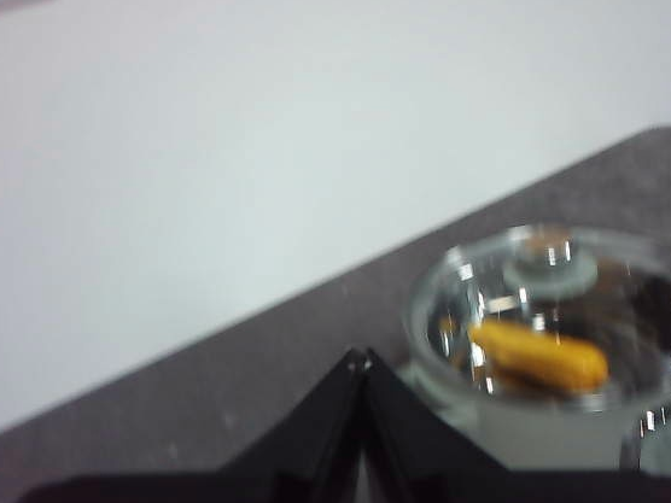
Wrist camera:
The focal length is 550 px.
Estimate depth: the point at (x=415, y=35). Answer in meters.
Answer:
I'd say 0.784 m.
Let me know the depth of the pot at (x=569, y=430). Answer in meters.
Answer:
Roughly 0.349 m from the viewpoint.
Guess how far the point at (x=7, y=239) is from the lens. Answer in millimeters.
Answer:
That's 647 mm.
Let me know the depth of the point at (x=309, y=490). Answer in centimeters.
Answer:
Close to 7.2 cm.
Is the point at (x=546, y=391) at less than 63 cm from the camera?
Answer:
Yes
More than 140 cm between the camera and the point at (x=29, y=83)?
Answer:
No
